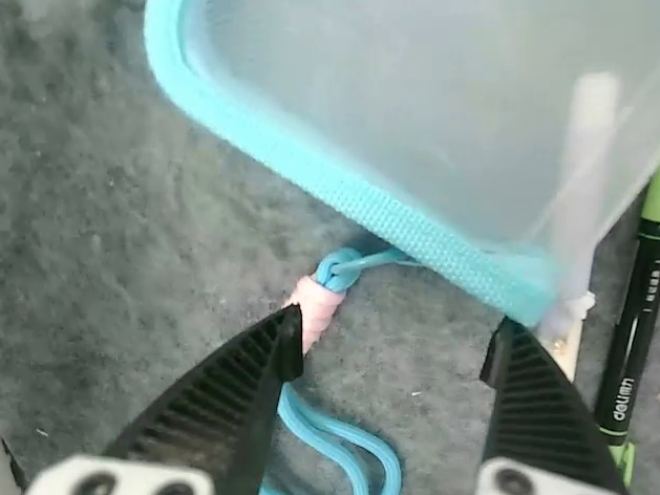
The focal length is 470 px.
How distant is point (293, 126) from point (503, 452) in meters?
0.102

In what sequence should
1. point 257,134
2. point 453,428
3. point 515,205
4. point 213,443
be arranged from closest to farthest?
1. point 213,443
2. point 257,134
3. point 515,205
4. point 453,428

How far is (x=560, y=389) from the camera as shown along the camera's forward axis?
10.0cm

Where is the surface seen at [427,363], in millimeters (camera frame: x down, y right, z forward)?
(40, 34, 162)

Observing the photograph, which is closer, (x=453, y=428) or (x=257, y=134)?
(x=257, y=134)

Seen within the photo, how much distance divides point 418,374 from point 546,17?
0.116m

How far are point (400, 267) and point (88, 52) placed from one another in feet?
0.371

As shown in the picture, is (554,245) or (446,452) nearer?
(554,245)

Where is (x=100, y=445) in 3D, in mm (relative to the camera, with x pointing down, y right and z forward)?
(75, -87, 181)

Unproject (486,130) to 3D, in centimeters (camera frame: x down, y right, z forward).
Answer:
(-3.4, 4.6, 13.8)

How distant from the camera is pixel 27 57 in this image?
14.1cm

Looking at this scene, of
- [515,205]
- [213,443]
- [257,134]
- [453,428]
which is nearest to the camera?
[213,443]

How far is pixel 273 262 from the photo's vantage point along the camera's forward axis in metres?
0.154

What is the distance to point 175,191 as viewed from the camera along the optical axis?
0.492ft

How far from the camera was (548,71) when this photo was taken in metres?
0.132

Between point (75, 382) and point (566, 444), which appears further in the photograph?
point (75, 382)

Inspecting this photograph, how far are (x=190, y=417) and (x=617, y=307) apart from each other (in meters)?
0.134

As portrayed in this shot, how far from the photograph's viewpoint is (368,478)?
0.178 meters

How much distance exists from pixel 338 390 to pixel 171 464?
3.75 inches

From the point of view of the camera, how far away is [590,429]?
0.088 metres

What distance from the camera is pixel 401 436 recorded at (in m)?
0.171

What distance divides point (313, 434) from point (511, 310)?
3.45 inches

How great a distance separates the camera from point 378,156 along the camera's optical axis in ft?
0.467
